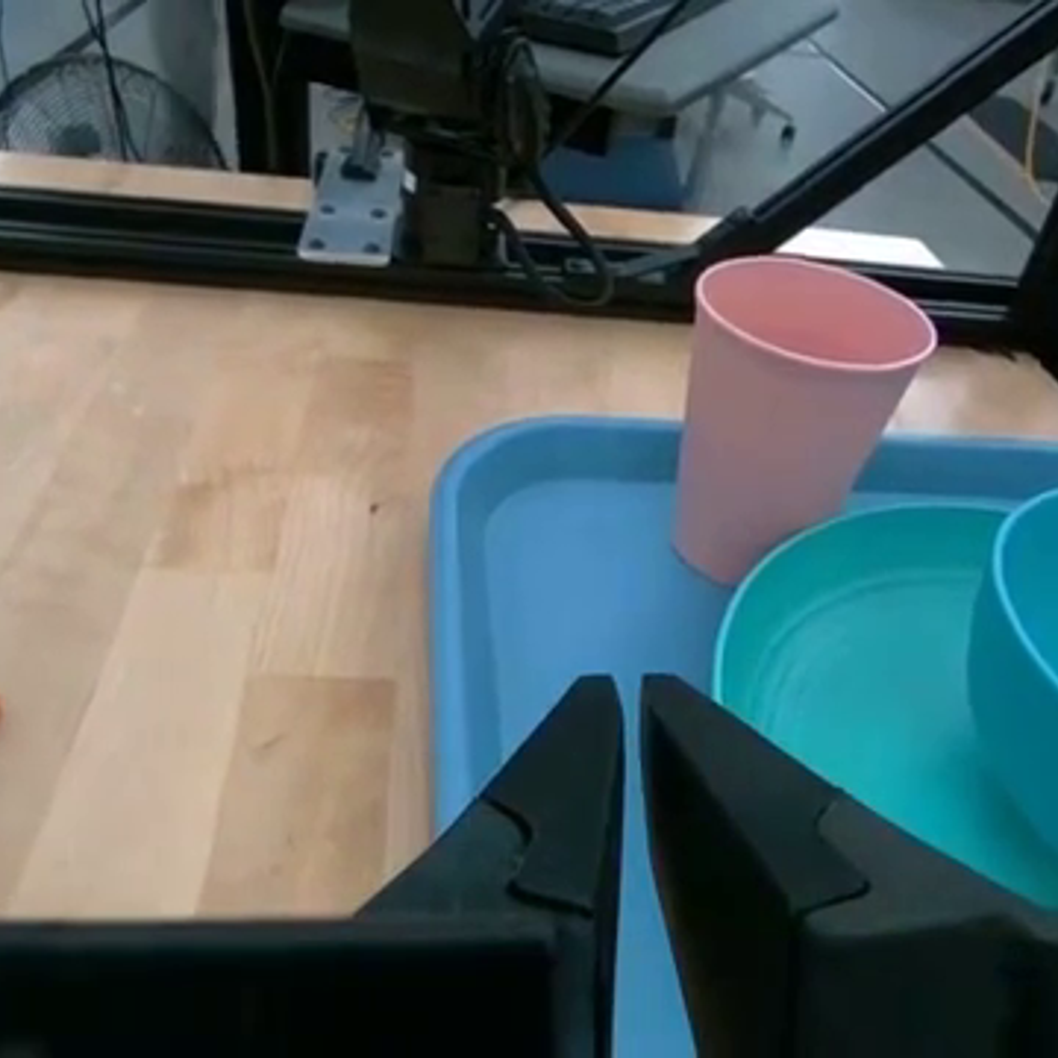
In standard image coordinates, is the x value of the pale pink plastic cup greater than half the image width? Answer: Yes
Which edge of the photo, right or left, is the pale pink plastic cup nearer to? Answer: Right
